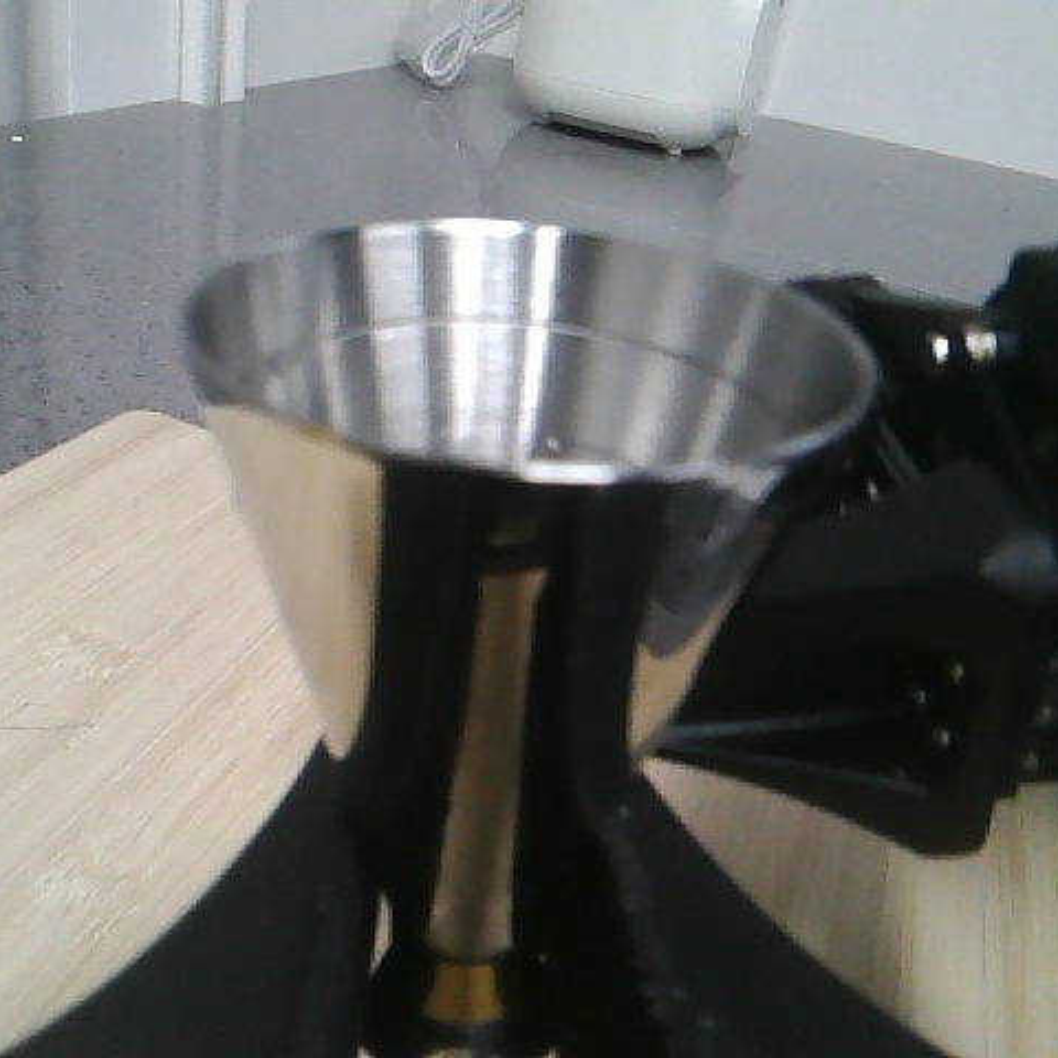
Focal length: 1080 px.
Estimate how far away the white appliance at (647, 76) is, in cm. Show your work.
Physical span: about 20.4 cm
Opposite edges: (516, 76), (763, 76)
Apparent span = 763 - 516 = 247 px
Distance from the camera = focal length * physical span / apparent span = 1080 * 20.4 / 247 = 89.2 cm
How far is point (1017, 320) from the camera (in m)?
0.157
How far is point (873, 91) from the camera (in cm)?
111.6
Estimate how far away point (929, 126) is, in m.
1.111
